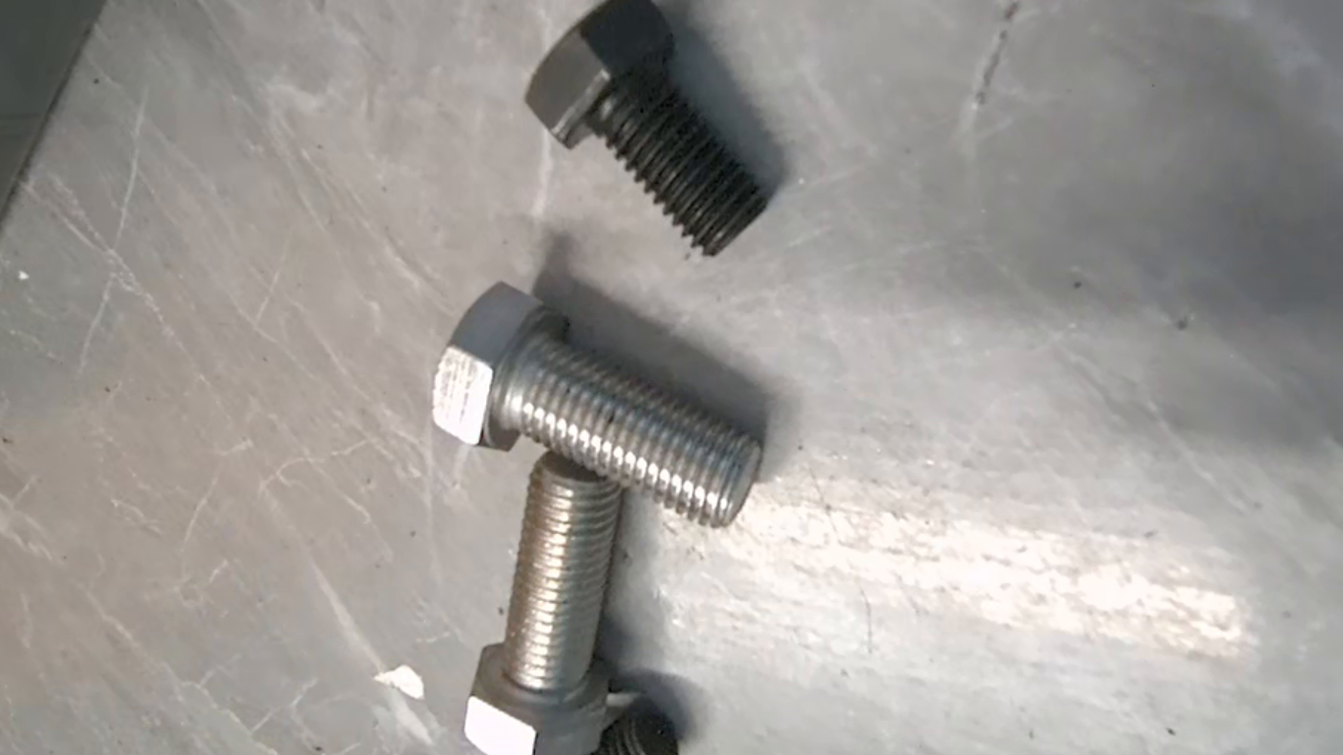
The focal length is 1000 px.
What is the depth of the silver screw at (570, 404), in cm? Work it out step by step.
True size ~ 5.0 cm
Edge pixels: (449, 344), (748, 493)
Apparent size = sqrt((748 - 449)**2 + (493 - 344)**2) = 334 px
Distance from the camera = focal length * true size / apparent size = 1000 * 5.0 / 334 = 15.0 cm
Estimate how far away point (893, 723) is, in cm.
16.7
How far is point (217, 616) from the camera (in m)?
0.238
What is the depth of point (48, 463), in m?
0.250
